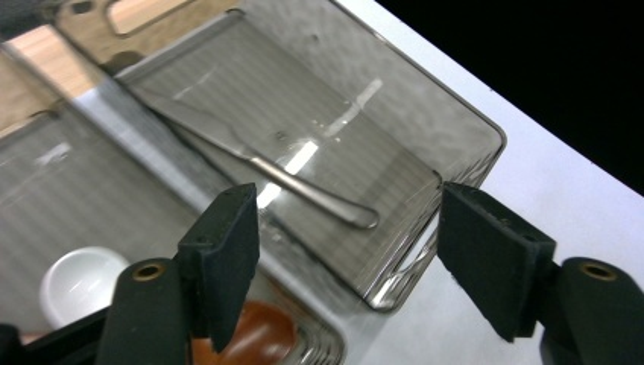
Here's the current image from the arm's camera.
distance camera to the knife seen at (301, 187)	25.4 centimeters.
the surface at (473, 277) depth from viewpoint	8.4 centimeters.
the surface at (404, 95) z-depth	25.8 centimeters.
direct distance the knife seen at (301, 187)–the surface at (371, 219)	6.0 centimeters.
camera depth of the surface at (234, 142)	25.9 centimeters.
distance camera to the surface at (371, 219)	25.7 centimeters.
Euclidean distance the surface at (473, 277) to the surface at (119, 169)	24.1 centimeters.
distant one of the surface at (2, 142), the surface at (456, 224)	The surface at (2, 142).
